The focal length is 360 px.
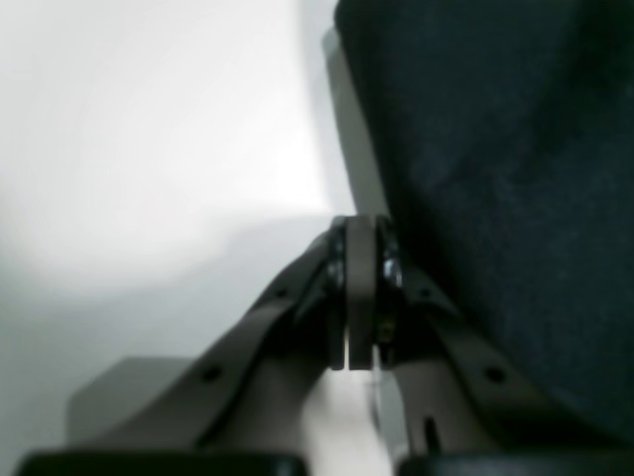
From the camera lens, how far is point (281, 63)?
124 mm

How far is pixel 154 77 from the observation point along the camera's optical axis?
0.402 ft

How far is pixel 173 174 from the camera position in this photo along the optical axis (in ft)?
0.398

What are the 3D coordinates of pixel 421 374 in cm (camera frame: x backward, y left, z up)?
(-8.0, -2.4, -3.1)

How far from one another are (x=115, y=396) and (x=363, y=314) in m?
0.083

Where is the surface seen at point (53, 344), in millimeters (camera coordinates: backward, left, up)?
(-117, 80, -33)

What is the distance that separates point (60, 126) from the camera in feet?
0.394

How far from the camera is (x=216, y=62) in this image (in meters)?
0.123

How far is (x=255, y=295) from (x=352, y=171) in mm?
53

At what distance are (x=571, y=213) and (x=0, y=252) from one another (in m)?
0.184

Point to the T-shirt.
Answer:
(553, 199)

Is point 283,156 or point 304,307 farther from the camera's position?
point 283,156

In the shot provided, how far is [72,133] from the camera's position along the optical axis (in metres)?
0.120

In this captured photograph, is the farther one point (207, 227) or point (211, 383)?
point (207, 227)

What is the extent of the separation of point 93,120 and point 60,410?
9.0cm

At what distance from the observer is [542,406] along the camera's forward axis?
0.172 ft

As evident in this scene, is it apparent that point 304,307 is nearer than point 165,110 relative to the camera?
Yes

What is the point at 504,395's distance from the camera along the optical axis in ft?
0.179
